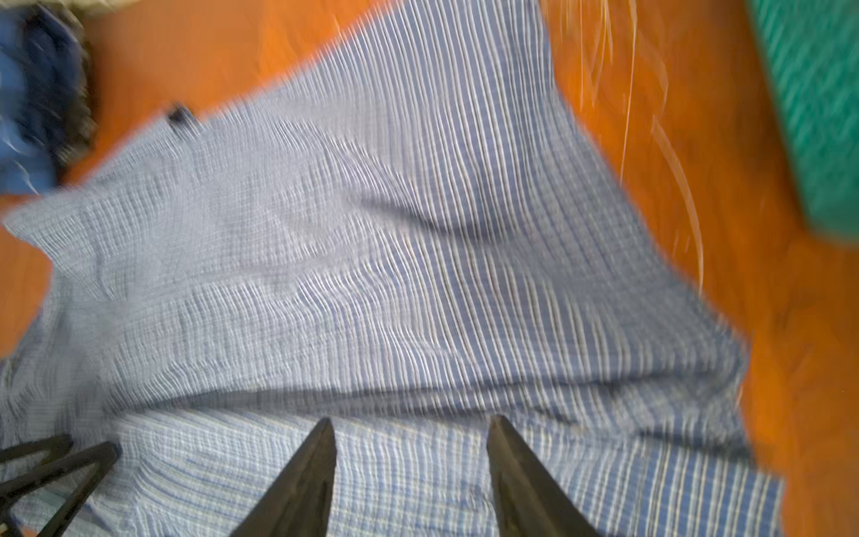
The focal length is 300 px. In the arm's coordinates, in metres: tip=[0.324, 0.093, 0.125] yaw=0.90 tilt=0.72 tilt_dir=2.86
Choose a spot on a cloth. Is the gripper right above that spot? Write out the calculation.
Cloth: at (374, 252)
Where the gripper would land: (467, 377)
Error right in the picture ≈ -0.067 m
Error up in the picture ≈ 0.083 m
Picture right, in the arm's axes = (cos(yaw), sin(yaw)) = (cos(0.90), sin(0.90)) = (0.622, 0.783)
Picture up, in the arm's axes = (-sin(yaw), cos(yaw)) = (-0.783, 0.622)
Move = error right · picture right + error up · picture up = -0.067 · (0.622, 0.783) + 0.083 · (-0.783, 0.622) = (-0.107, -0.001) m
Target = tip + move = (0.324, 0.093) + (-0.107, -0.001) = (0.217, 0.092) m
Length of the move = √((-0.107)² + (-0.001)²) = 0.107 m
Lined up (within 0.02 m)? 0.107 ≥ 0.02, so no
